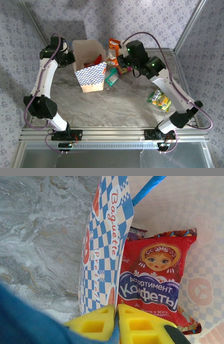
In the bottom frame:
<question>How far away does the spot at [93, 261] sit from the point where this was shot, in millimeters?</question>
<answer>Approx. 149 mm.</answer>
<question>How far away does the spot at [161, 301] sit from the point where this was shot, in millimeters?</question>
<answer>Approx. 219 mm.</answer>
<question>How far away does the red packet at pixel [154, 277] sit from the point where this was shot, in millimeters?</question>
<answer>Approx. 218 mm.</answer>
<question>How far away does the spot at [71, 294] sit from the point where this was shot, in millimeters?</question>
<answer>Approx. 328 mm.</answer>
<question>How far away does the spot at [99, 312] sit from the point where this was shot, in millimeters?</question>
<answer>Approx. 77 mm.</answer>
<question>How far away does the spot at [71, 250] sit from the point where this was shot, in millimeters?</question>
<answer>Approx. 336 mm.</answer>
